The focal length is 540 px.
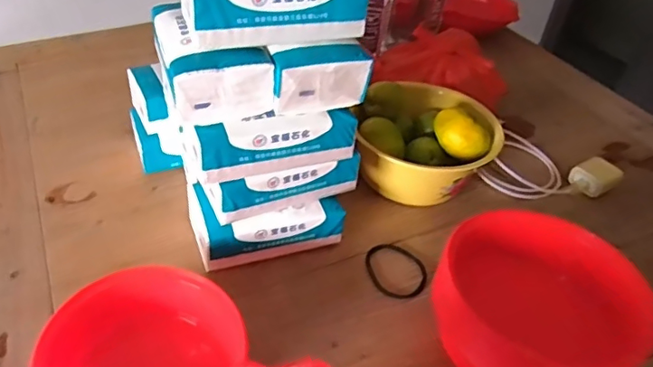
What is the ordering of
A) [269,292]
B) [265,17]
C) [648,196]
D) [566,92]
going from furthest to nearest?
[566,92] → [648,196] → [269,292] → [265,17]

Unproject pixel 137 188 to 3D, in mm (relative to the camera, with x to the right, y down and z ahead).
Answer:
(-242, 7, 667)

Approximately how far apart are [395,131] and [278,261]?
8.32 inches

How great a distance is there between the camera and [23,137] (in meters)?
0.715

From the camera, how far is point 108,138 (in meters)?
0.721

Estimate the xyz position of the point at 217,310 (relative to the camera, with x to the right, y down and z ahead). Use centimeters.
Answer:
(-9.8, 11.3, 47.4)

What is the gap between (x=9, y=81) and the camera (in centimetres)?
82.2

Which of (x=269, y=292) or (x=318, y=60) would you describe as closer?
(x=318, y=60)

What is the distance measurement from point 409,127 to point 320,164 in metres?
0.221

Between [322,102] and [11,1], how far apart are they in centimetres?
78.2

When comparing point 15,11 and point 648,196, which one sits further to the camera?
point 15,11

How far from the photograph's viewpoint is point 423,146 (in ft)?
2.214

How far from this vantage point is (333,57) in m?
0.495

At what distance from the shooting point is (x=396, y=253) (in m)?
0.632

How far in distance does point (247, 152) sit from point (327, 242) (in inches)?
6.68

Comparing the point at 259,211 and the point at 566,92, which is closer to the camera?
the point at 259,211

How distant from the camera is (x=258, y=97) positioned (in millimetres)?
486

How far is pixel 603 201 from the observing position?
2.436 ft

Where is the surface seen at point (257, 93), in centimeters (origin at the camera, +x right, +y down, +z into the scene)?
(-6.4, -8.2, 48.4)

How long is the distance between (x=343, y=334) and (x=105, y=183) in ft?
1.157

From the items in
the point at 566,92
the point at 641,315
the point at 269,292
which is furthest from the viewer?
the point at 566,92

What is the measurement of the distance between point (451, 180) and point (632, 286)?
207 mm

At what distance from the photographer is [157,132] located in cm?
65.7
